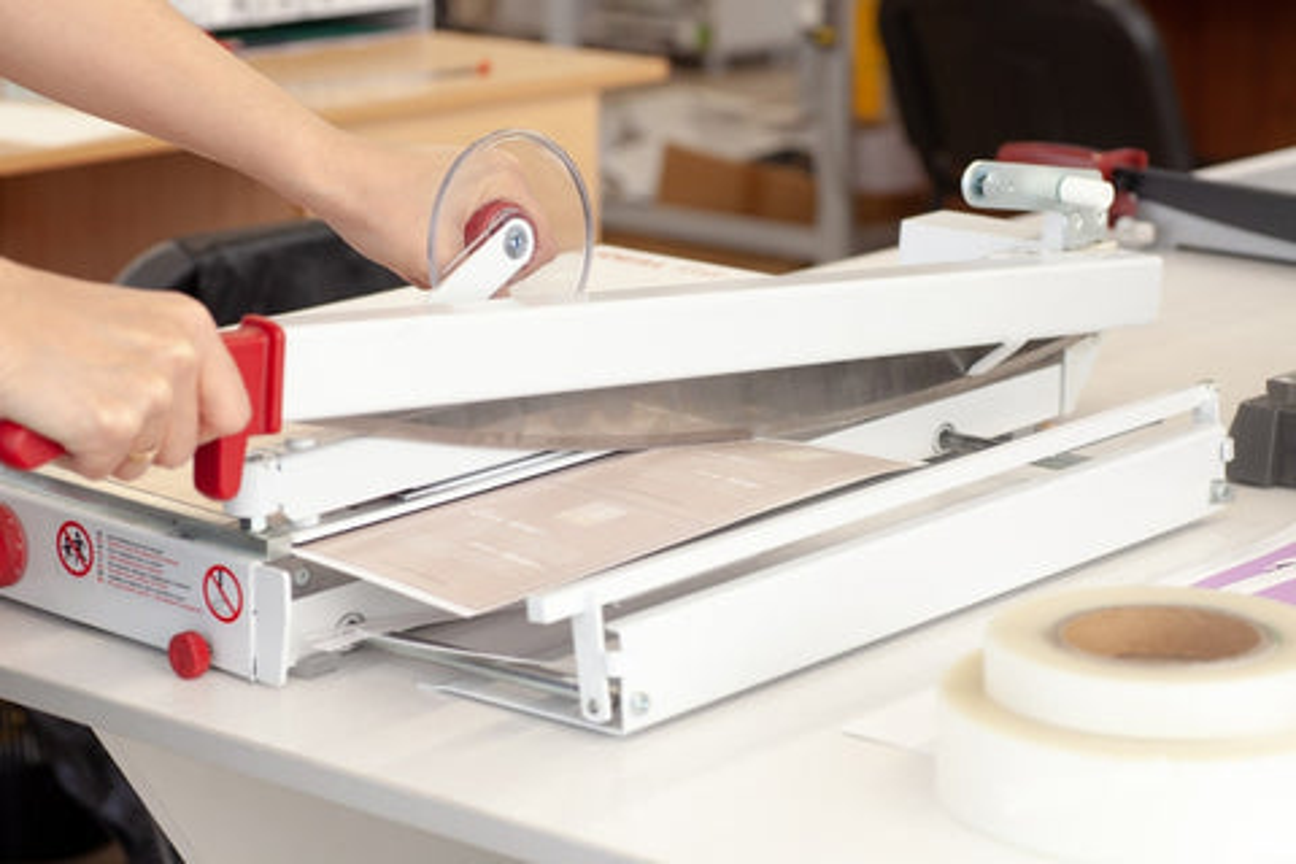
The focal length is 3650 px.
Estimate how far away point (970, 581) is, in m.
1.60
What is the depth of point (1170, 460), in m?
1.69
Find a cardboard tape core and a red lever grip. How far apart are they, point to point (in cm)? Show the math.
Cardboard tape core: pixel (1162, 633), depth ≈ 140.2 cm
Red lever grip: pixel (263, 400), depth ≈ 145.8 cm
Offset in the image plane ≈ 36.3 cm
Depth offset = 145.8 - 140.2 = 5.6 cm
Distance = √(offset in the image plane² + depth offset²) = √(36.3² + 5.6²) = 36.7 cm
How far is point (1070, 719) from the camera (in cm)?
135.7
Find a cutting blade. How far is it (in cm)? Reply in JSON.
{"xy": [708, 406], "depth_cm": 164.2}
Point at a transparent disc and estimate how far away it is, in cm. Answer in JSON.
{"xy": [519, 198], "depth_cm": 167.5}
